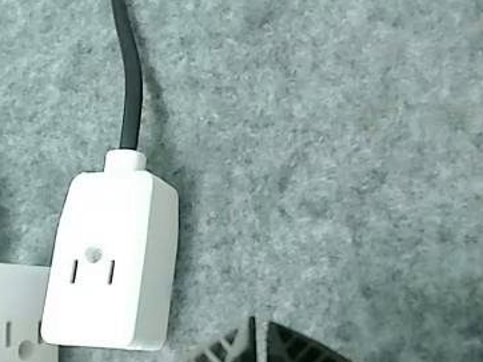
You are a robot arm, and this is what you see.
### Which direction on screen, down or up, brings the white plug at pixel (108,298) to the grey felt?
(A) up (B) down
A

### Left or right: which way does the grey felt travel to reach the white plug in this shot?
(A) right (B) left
B

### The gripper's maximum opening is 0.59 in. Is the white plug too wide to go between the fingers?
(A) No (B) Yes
B

